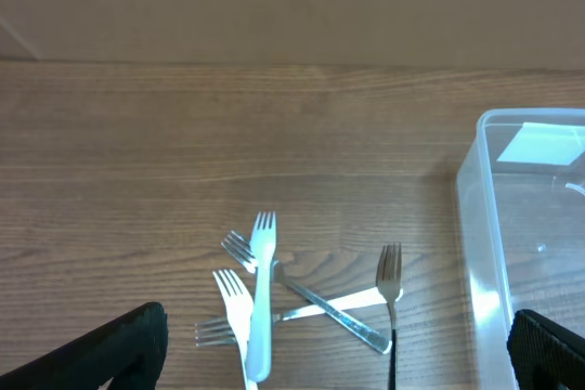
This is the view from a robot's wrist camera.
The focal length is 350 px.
1. Would shifting the gripper to the left, as the camera sees it, shrink its sideways misalignment with the dark handle at (393, 353)?
No
2. If detections are sorted by top-left-origin y in descending order, which comes first, the metal fork at (388, 277) or the dark handle at (393, 353)?
The dark handle
3. If this photo were cropped to just its right half, would most of the metal fork at (388, 277) survive the crop?
Yes
